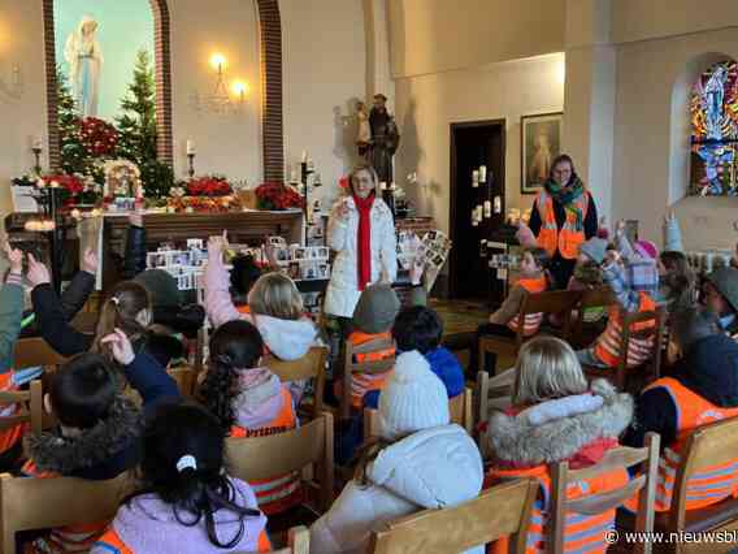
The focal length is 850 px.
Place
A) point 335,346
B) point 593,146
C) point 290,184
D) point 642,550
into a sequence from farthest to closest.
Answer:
point 290,184 > point 593,146 > point 335,346 > point 642,550

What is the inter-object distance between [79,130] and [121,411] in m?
8.80

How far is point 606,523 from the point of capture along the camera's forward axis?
246 cm

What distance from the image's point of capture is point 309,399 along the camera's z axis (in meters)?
4.39

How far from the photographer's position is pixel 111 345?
8.52ft

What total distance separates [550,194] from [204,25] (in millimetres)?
6355

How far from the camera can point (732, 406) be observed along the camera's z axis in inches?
111

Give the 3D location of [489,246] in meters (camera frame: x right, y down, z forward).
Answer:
(1.44, -0.37, 10.17)

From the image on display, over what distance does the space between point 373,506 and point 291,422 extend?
957 millimetres

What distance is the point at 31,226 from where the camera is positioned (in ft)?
18.8

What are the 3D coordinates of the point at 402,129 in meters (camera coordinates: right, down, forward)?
(0.47, -2.08, 11.97)

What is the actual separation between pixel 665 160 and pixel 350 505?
7.28 m

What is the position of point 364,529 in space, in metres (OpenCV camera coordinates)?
(-0.01, 0.63, 2.11)

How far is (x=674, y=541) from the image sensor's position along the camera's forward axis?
102 inches

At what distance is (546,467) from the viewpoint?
91.4 inches

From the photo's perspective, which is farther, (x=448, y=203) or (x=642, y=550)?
(x=448, y=203)

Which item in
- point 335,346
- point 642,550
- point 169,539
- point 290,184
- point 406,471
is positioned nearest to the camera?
point 169,539

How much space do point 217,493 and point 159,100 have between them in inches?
375

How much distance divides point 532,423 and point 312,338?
140cm

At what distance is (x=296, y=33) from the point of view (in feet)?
37.4

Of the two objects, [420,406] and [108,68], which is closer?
[420,406]

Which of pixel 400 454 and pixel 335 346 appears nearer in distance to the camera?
pixel 400 454

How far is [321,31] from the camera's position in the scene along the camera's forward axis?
38.0 feet
